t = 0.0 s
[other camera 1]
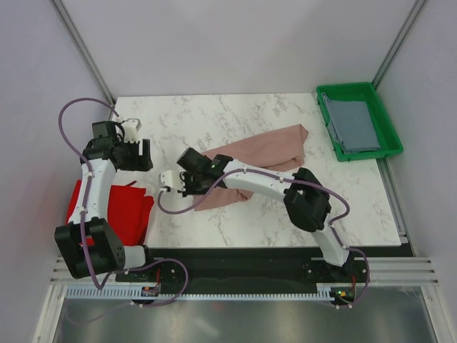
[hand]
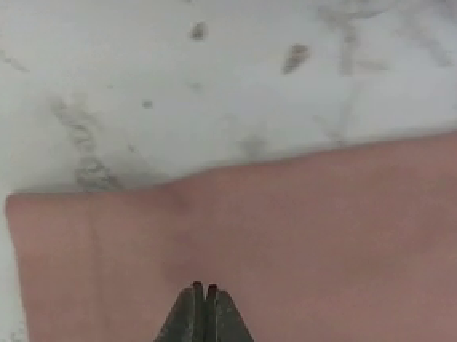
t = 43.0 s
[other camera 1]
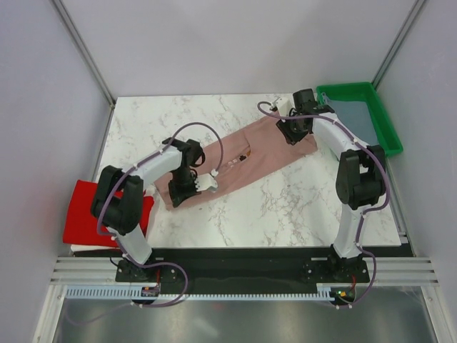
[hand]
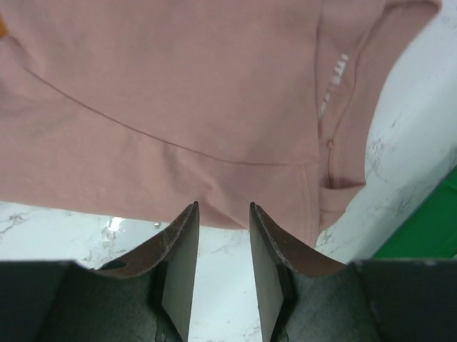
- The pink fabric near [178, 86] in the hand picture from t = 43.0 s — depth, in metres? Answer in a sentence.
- The camera sees the pink fabric near [178, 86] in the hand picture from t = 43.0 s at a depth of 0.197 meters.
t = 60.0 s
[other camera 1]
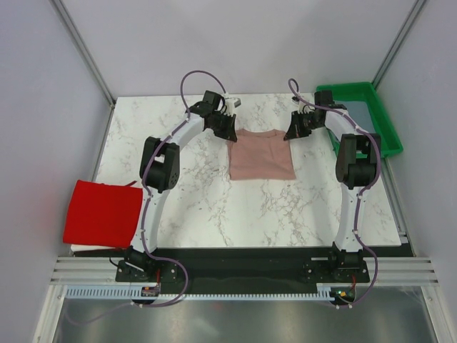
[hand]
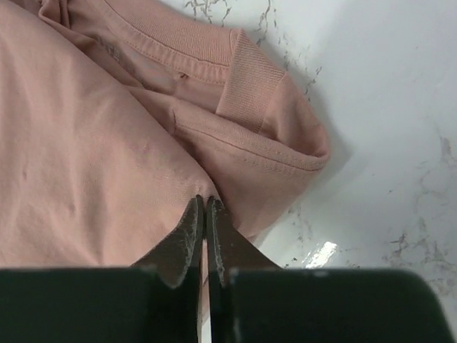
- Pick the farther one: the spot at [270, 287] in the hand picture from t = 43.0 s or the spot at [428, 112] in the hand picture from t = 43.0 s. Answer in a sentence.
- Ranking the spot at [270, 287] in the hand picture from t = 43.0 s and the spot at [428, 112] in the hand picture from t = 43.0 s by depth, the farther comes out as the spot at [428, 112] in the hand picture from t = 43.0 s.
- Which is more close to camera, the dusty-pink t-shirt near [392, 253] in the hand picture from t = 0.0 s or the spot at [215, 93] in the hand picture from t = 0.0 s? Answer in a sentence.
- Of the dusty-pink t-shirt near [392, 253] in the hand picture from t = 0.0 s and the spot at [215, 93] in the hand picture from t = 0.0 s, the shallower in depth is the spot at [215, 93] in the hand picture from t = 0.0 s.
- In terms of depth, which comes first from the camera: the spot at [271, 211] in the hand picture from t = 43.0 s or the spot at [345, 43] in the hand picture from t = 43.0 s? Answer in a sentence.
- Weighing the spot at [271, 211] in the hand picture from t = 43.0 s against the spot at [345, 43] in the hand picture from t = 43.0 s for camera distance, the nearer is the spot at [345, 43] in the hand picture from t = 43.0 s.
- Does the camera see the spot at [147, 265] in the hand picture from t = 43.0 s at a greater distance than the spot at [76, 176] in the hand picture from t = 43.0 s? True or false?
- false
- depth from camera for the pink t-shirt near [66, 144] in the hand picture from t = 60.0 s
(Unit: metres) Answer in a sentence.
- Relative to the camera, the pink t-shirt near [66, 144] in the hand picture from t = 60.0 s sits at a depth of 0.190 meters.
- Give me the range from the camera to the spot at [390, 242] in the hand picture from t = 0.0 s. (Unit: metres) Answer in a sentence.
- The camera is separated from the spot at [390, 242] in the hand picture from t = 0.0 s by 0.234 meters.
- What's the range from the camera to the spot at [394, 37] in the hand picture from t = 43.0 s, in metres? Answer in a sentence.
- The spot at [394, 37] in the hand picture from t = 43.0 s sits 0.206 meters from the camera.
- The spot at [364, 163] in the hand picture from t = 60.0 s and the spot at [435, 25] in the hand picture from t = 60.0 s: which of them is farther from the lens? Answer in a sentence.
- Of the spot at [364, 163] in the hand picture from t = 60.0 s and the spot at [435, 25] in the hand picture from t = 60.0 s, the one sitting further away is the spot at [364, 163] in the hand picture from t = 60.0 s.
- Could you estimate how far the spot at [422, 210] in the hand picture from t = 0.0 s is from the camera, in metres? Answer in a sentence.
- The camera sees the spot at [422, 210] in the hand picture from t = 0.0 s at a depth of 0.234 meters.
